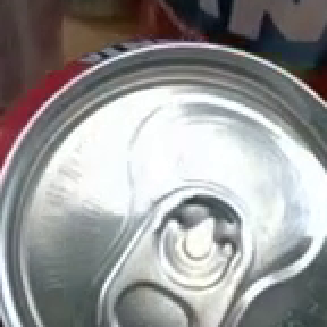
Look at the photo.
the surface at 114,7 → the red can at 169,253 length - 16 cm
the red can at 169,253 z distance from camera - 10 cm
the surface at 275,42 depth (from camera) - 17 cm
